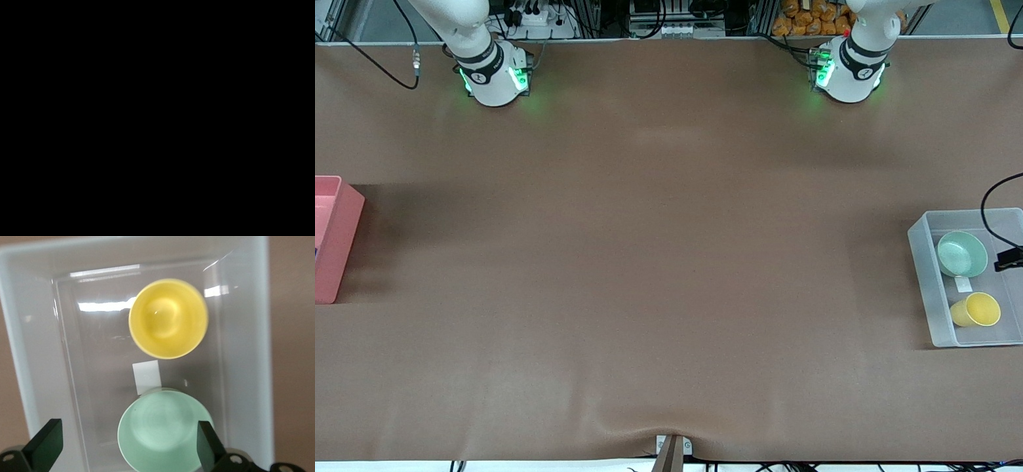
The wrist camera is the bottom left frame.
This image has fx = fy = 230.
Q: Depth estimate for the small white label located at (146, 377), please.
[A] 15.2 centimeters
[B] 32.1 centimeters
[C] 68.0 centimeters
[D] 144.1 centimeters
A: B
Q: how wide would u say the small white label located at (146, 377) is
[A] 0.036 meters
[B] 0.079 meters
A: A
